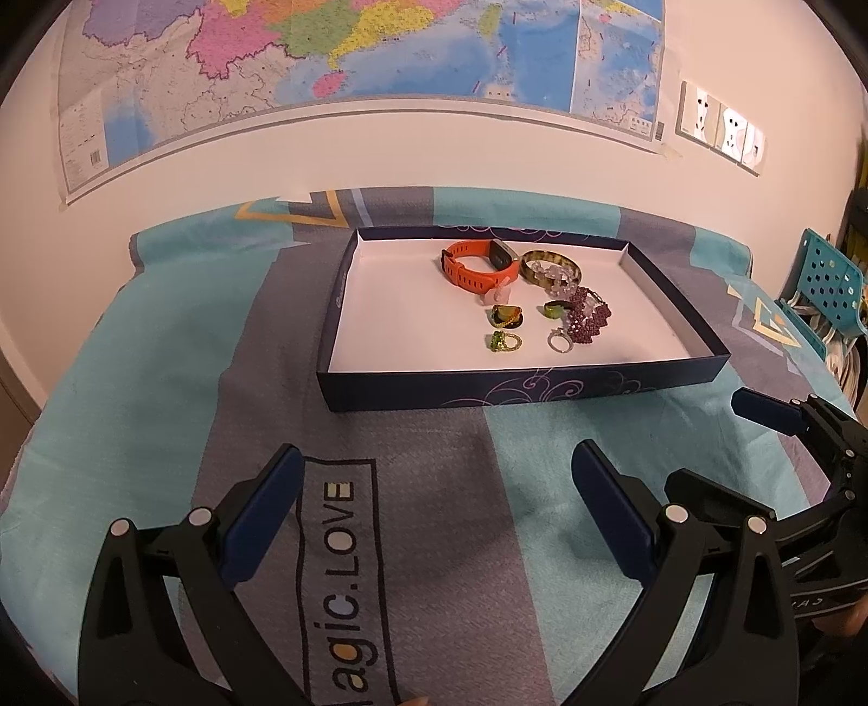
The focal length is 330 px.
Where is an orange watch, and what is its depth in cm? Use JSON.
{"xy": [502, 256], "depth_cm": 28.6}
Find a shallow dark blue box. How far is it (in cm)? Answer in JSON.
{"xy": [357, 390], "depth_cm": 17.1}
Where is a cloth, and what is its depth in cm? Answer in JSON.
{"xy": [486, 589], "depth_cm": 11.7}
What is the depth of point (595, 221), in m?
0.381
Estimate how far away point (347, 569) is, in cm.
12.0
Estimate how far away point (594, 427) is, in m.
0.182
